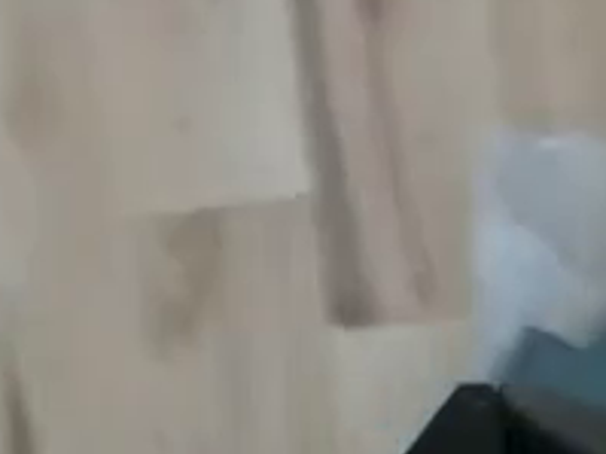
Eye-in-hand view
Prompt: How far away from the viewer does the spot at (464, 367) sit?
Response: 20.6 cm

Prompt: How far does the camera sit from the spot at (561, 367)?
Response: 20.3 cm

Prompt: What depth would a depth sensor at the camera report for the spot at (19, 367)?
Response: 21.8 cm

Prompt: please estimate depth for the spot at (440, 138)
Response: 21.9 cm

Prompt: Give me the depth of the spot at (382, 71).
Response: 22.4 cm

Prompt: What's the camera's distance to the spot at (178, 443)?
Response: 21.0 cm

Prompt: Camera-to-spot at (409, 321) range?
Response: 21.0 cm

